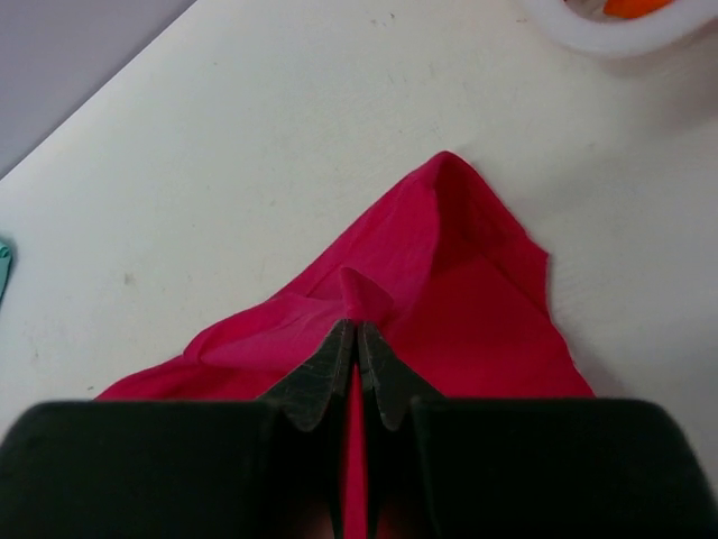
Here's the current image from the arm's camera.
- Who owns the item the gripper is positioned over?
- The photo can't tell us who owns it.
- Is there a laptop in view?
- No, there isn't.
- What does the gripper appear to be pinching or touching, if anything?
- It appears to be pinching a fold of the red fabric between its fingertips.
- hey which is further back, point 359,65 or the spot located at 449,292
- point 359,65
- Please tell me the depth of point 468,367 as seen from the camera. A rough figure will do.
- 11 inches
